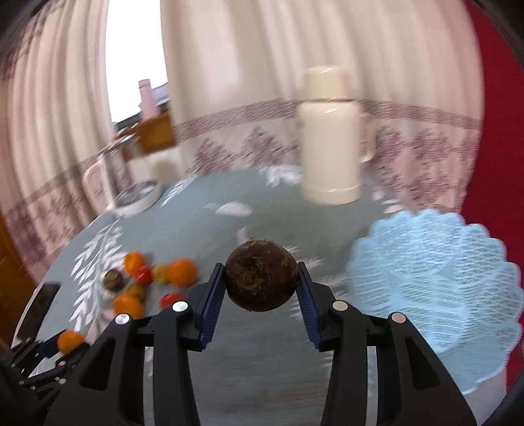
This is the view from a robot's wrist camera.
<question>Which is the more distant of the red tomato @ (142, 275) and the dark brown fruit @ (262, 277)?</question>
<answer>the red tomato</answer>
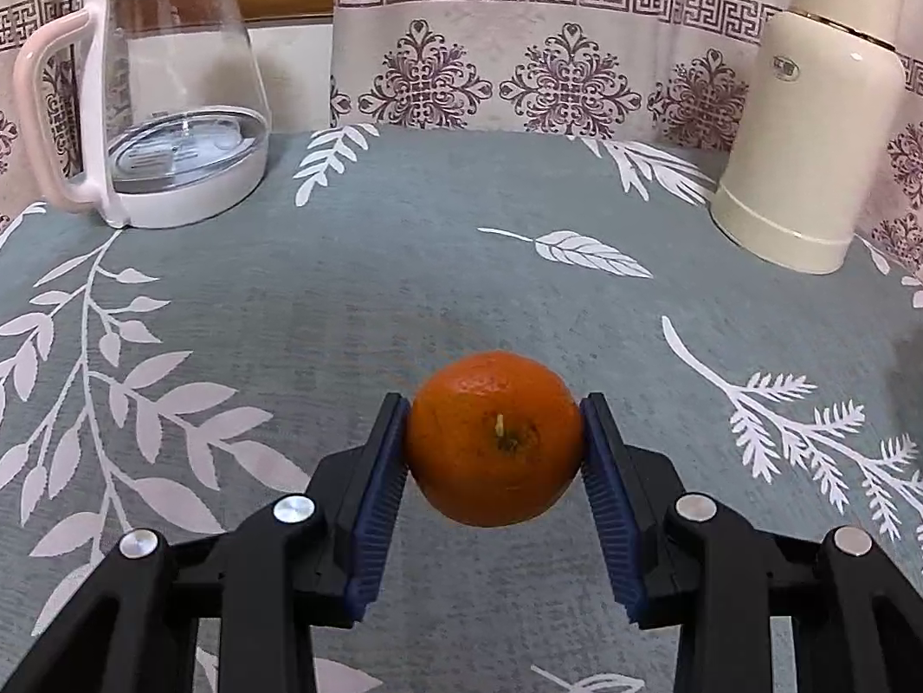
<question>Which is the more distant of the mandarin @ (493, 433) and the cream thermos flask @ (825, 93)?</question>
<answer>the cream thermos flask</answer>
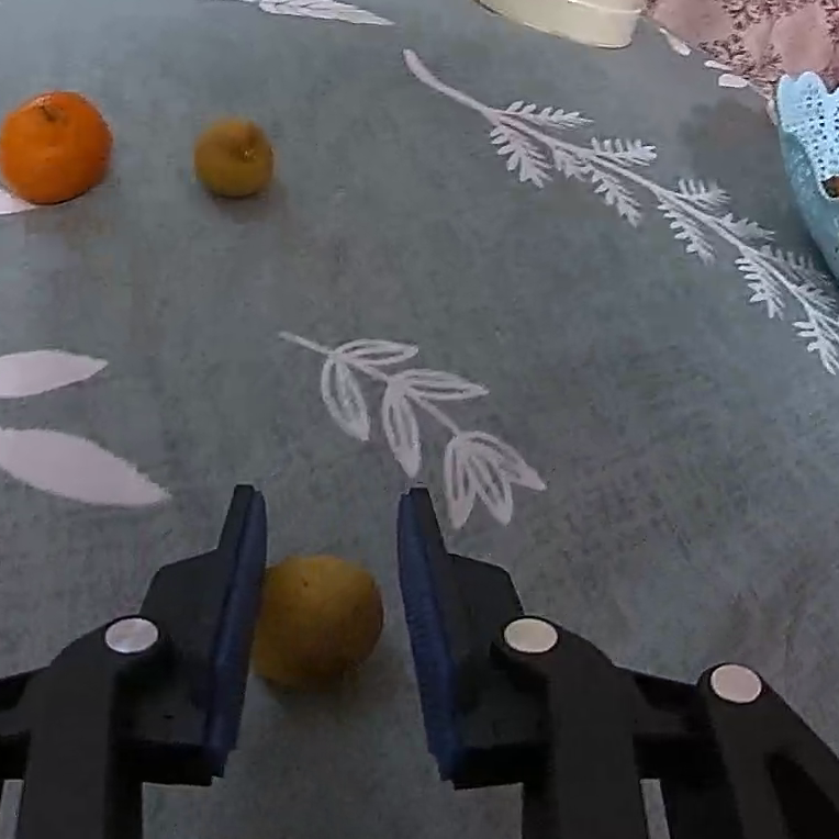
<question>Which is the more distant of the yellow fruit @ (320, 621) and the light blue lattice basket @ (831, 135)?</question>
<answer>the light blue lattice basket</answer>
